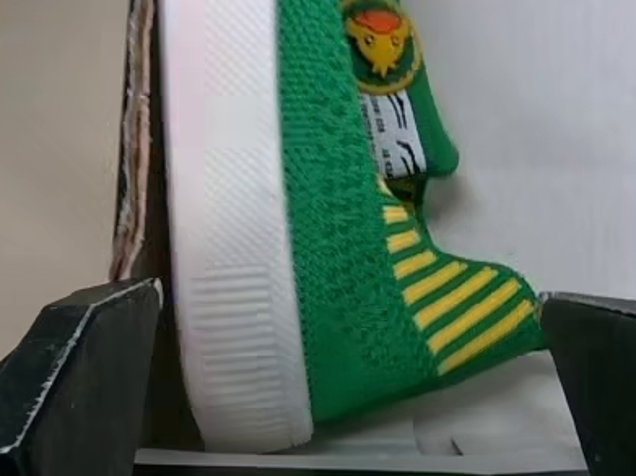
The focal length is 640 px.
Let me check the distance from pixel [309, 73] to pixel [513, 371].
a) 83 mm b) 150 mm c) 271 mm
a) 83 mm

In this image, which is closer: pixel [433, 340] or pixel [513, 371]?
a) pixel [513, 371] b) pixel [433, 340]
b) pixel [433, 340]

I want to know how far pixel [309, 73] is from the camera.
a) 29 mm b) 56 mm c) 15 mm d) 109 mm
d) 109 mm

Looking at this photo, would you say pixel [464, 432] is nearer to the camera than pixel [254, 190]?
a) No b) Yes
a) No

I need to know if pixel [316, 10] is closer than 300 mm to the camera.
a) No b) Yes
b) Yes

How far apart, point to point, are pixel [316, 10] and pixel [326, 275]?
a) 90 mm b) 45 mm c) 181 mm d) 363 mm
b) 45 mm

